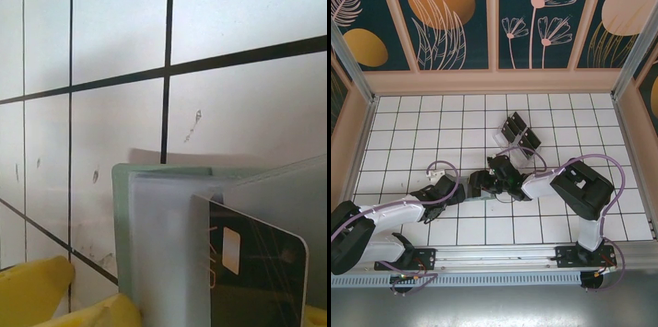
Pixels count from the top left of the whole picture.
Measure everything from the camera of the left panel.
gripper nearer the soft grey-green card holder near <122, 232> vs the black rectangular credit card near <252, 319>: The black rectangular credit card
